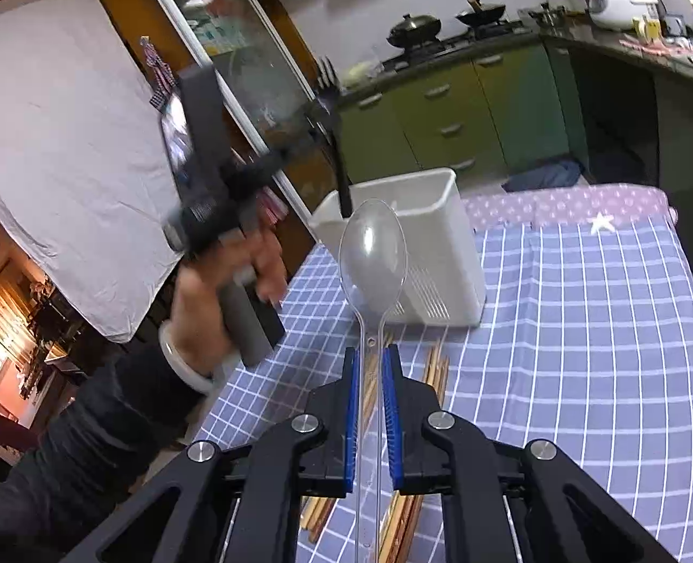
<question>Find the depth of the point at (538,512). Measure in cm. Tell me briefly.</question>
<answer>4.8 cm or so.</answer>
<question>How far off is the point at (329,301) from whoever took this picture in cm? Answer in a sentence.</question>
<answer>That's 49.6 cm.</answer>
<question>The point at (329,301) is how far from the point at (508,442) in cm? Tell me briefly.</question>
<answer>32.6 cm or so.</answer>
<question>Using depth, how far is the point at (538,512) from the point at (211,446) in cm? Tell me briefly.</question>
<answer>Roughly 7.6 cm in a straight line.</answer>
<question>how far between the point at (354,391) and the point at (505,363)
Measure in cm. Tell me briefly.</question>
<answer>roughly 24.9 cm</answer>
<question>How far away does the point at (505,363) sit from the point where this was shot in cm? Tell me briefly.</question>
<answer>Approximately 28.7 cm.</answer>
